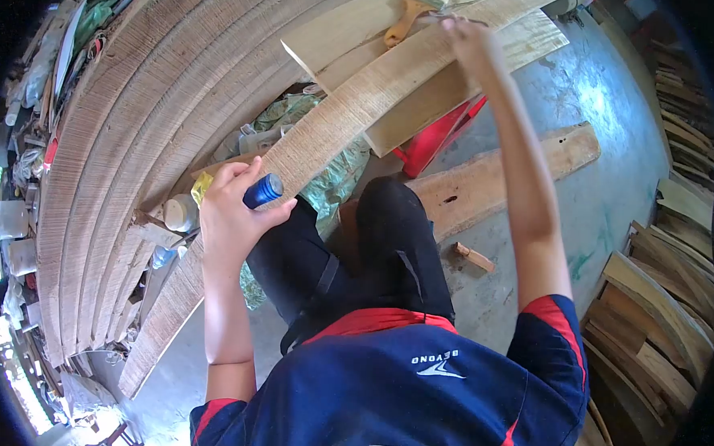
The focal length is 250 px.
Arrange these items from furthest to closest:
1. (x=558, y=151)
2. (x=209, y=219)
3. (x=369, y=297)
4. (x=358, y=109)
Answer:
(x=558, y=151) > (x=369, y=297) > (x=358, y=109) > (x=209, y=219)

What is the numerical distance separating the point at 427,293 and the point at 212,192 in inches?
16.55

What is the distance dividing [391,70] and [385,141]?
0.104m

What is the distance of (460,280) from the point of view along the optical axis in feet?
2.638

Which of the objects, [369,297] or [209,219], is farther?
[369,297]

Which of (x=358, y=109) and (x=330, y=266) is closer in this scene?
(x=358, y=109)

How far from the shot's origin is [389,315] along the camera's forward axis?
1.413 ft

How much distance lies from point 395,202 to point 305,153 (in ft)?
1.117

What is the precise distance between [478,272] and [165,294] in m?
0.907

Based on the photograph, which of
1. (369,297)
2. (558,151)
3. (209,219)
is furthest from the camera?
(558,151)

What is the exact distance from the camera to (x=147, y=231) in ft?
2.027

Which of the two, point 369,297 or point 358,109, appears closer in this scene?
point 358,109

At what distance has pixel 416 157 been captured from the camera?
2.090ft

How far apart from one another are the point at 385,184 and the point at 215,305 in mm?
496

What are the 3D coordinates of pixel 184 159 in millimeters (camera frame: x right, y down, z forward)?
(-542, -209, 624)

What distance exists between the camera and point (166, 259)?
800 millimetres

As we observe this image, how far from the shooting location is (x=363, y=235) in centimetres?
63.4

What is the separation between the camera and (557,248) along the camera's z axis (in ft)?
0.760

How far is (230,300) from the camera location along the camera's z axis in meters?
0.267

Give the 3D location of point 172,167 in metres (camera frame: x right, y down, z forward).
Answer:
(-0.571, -0.181, 0.598)

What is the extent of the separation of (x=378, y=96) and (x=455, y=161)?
0.627m

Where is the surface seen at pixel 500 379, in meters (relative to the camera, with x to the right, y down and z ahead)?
(0.128, 0.136, 0.159)

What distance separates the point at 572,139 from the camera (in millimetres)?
734
